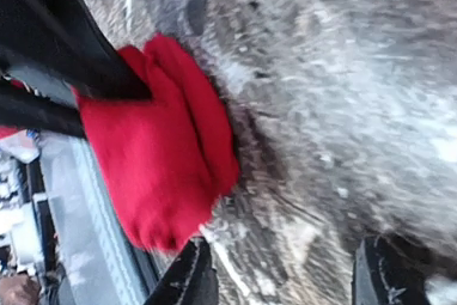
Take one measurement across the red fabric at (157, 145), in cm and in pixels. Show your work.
Actual span ≈ 4.5 cm
Edges: (100, 168), (228, 119)
Span in the image = sqrt((228 - 100)^2 + (168 - 119)^2) = 137 px
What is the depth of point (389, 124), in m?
0.084
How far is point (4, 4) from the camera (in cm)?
9.2
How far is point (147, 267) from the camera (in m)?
0.226
